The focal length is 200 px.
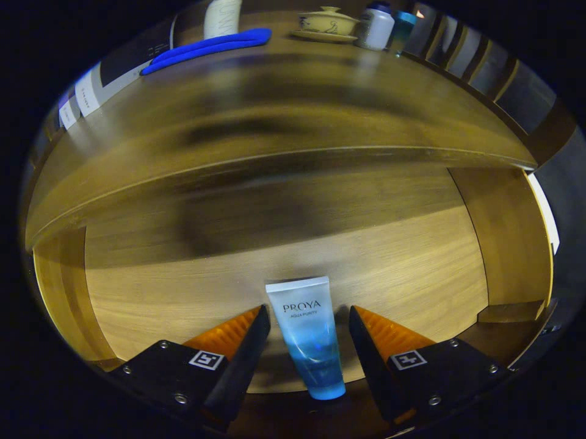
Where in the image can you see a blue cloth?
[211, 47]

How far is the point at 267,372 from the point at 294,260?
0.398ft

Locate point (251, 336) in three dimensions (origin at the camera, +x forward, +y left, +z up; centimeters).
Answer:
(10.3, 2.8, -8.4)

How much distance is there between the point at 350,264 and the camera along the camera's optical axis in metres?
0.158

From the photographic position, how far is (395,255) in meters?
0.160

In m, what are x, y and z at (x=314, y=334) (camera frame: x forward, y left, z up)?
(0.112, -0.013, -0.088)

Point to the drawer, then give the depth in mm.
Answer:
[278, 268], 156 mm

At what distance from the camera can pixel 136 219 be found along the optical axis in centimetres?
16.7

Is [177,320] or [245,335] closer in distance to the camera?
[245,335]

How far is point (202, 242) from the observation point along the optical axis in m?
0.162

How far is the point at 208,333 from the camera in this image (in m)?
0.098

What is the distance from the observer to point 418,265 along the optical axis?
0.156 metres

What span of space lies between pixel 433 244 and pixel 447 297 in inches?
2.65

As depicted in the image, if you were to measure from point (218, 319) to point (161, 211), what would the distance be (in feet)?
0.429

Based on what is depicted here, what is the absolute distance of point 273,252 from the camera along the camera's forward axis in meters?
0.161

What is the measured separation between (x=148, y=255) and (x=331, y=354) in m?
0.188

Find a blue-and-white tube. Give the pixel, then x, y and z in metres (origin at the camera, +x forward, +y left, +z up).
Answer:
(307, 338), at (0.111, -0.008, -0.091)

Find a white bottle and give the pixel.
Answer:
[375, 25]

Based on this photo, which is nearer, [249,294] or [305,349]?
[305,349]

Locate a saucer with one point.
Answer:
[325, 36]

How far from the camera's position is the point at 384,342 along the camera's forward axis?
0.267 ft

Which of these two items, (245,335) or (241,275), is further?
(241,275)

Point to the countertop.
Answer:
[290, 103]
